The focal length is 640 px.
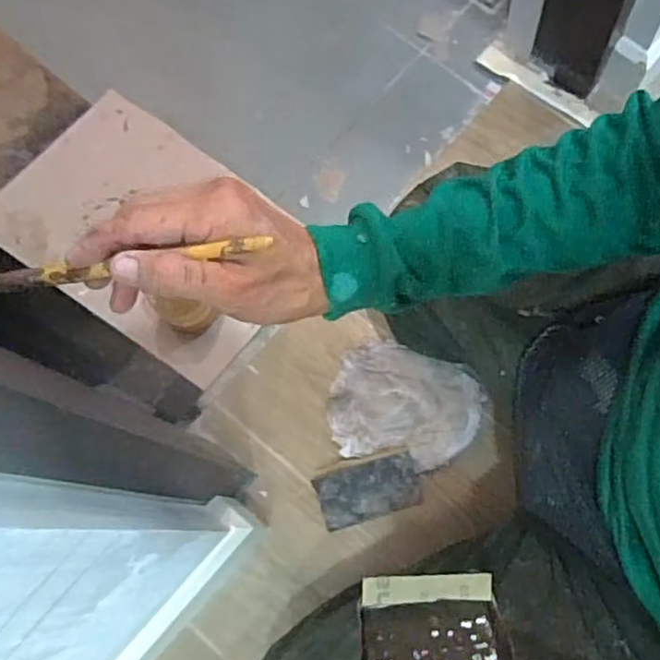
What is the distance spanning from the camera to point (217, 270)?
0.34 meters

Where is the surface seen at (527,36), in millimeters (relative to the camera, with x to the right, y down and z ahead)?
(281, -411, 893)

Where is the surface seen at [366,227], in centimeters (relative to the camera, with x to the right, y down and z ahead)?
(2.4, -6.0, 38.5)

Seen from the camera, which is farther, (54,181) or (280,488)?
(54,181)

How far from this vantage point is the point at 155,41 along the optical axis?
102.2 centimetres

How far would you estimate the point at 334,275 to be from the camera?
373 mm

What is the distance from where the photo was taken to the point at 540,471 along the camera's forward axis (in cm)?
51.7

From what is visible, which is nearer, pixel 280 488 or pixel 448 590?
pixel 448 590

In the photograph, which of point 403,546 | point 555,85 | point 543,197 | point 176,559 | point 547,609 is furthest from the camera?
point 555,85

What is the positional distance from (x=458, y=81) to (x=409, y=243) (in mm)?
664

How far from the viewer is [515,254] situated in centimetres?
38.0

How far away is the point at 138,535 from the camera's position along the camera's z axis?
47.1 cm

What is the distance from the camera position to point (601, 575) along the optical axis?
46.1 centimetres

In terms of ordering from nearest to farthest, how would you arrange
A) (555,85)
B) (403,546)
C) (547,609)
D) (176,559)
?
(547,609) < (176,559) < (403,546) < (555,85)

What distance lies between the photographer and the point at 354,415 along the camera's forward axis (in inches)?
30.48

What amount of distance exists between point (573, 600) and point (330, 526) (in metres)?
0.34

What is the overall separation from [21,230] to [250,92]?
36.2 centimetres

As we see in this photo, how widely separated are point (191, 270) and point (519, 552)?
1.155 ft

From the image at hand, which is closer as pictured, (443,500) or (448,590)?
(448,590)

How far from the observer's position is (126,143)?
94.6 centimetres

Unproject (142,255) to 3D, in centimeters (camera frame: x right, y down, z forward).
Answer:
(-9.2, -3.7, 34.5)

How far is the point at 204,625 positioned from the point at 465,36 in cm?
87.5

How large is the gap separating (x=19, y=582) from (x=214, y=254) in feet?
0.69
